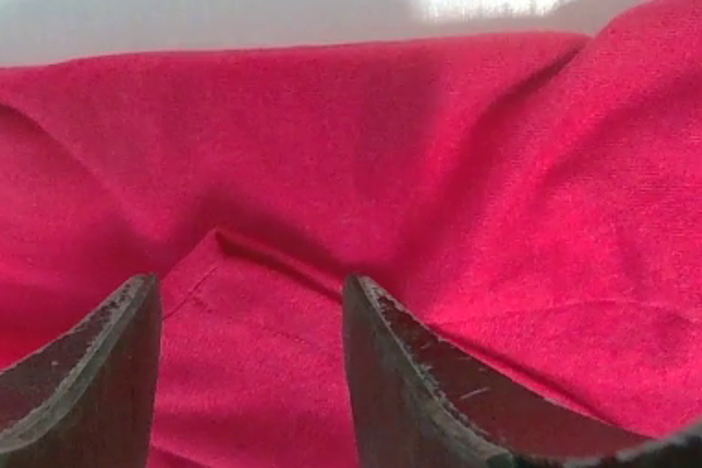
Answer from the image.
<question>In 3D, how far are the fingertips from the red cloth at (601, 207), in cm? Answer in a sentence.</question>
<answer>The red cloth at (601, 207) lies roughly 7.6 centimetres from the fingertips.</answer>
